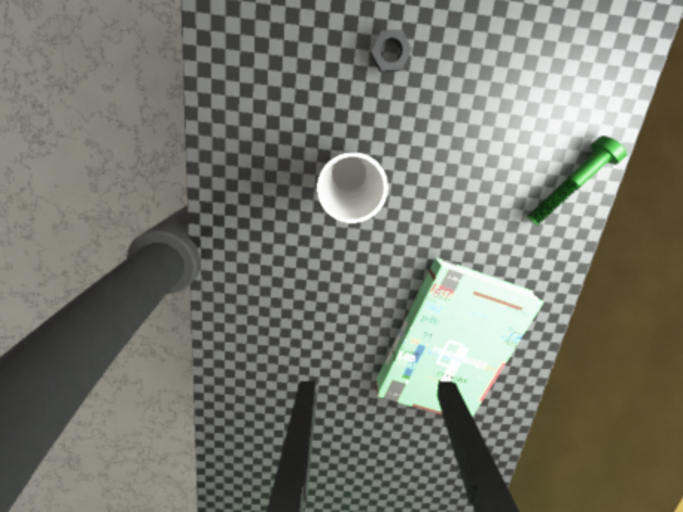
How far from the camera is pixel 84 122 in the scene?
103.3 cm

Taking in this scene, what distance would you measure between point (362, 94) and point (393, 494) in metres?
0.662

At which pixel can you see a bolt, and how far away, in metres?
[579,176], 0.455 metres

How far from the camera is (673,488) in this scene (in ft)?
1.800

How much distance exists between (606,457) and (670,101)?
0.609 meters

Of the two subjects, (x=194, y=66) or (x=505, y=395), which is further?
(x=505, y=395)

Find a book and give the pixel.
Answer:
(456, 337)

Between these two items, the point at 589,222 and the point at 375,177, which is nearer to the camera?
the point at 375,177

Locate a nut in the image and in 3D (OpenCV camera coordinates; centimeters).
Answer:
[402,45], at (6.6, -22.7, 40.8)

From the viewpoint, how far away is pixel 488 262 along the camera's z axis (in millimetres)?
523

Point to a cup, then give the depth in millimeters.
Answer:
(351, 188), 479 millimeters

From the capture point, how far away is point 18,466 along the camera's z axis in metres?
0.193

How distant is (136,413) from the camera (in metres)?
1.391

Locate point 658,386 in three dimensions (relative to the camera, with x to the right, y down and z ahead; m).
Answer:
(0.487, 0.200, 0.587)

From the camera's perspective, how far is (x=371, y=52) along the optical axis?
41.4cm

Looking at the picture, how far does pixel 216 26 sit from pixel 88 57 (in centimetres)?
80.6

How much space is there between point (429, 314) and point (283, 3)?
410 millimetres

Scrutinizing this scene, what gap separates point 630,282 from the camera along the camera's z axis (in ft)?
2.158

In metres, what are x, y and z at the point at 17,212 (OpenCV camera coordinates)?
(-0.959, -0.130, 1.118)

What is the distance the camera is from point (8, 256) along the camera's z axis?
116.7 centimetres
